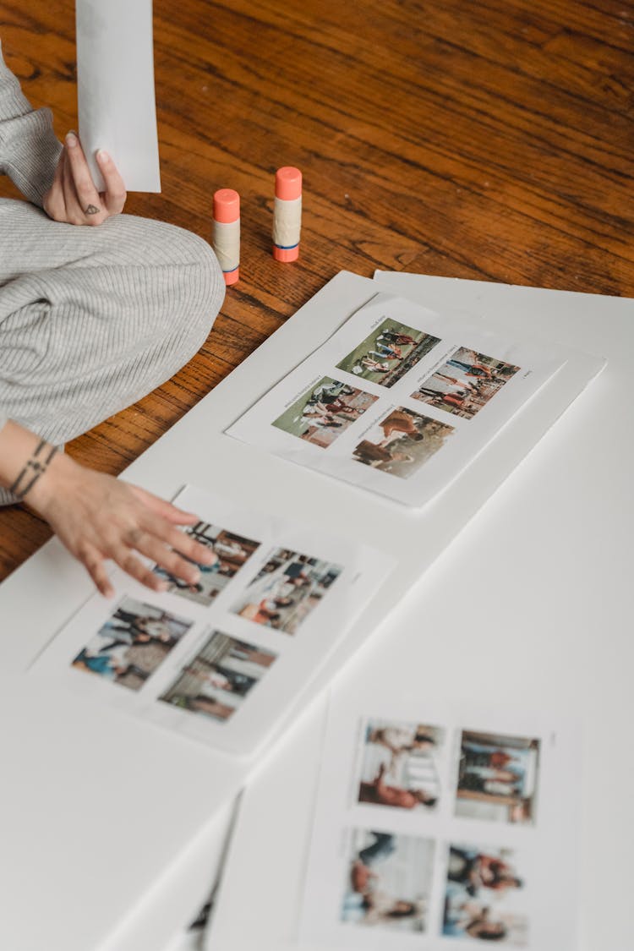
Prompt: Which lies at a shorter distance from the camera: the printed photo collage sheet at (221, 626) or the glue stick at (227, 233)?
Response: the printed photo collage sheet

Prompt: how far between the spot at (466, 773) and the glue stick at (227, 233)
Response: approx. 0.63 m

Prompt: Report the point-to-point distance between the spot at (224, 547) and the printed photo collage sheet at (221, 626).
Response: approx. 0.08 m

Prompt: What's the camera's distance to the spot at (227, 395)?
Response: approx. 1.64 m

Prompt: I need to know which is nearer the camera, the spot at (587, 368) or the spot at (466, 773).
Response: the spot at (466, 773)

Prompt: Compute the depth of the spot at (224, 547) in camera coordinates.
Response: approx. 1.48 m

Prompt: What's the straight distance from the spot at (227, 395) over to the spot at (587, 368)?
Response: approx. 0.33 m

